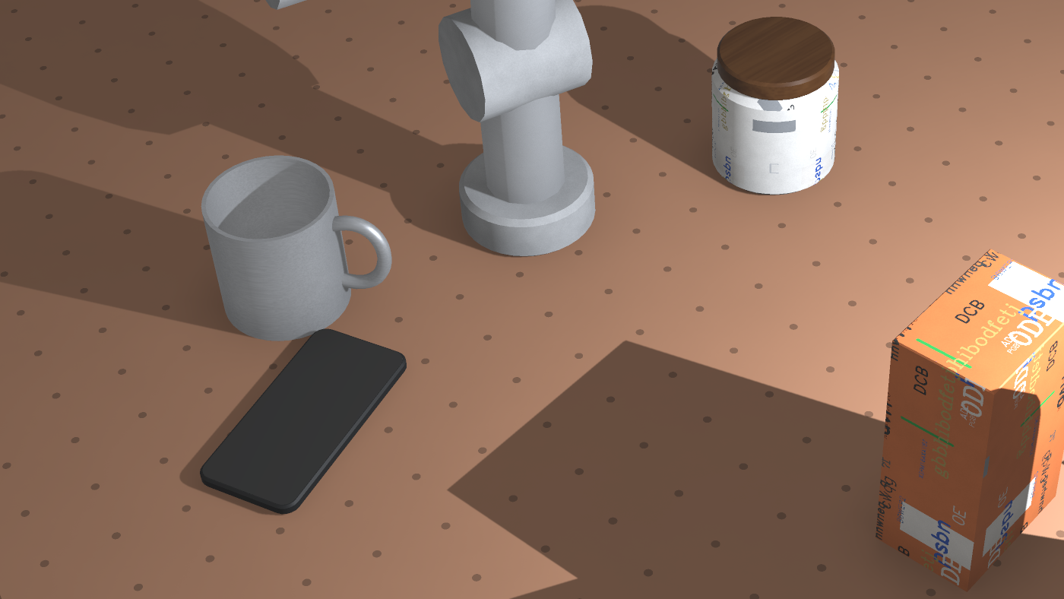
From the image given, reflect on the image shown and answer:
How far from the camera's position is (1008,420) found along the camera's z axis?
108.2cm

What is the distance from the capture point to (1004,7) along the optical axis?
158.2cm

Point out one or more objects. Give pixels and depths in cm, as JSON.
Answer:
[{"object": "mug", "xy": [289, 266], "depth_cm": 131.1}, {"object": "phone", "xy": [303, 421], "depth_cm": 128.7}]

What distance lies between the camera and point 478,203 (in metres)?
1.394

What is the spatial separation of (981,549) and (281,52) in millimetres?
734

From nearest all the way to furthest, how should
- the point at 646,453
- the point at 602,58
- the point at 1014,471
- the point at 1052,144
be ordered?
the point at 1014,471 < the point at 646,453 < the point at 1052,144 < the point at 602,58

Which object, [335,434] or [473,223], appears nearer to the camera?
[335,434]

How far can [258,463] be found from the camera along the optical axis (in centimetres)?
126.3

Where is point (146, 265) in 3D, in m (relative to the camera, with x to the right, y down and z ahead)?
(-0.277, -0.024, 1.421)

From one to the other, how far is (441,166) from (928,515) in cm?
50.1

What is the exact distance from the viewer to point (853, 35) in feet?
5.144

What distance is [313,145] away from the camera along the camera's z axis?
1.510m

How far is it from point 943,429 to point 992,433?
30 millimetres

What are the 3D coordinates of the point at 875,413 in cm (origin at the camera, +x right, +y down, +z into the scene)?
(22.1, 7.3, 127.1)

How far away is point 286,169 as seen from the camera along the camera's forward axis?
1.362 metres

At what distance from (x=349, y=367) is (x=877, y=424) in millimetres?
349

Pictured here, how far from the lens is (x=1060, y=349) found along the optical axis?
109.6 centimetres

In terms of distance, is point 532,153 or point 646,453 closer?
point 646,453
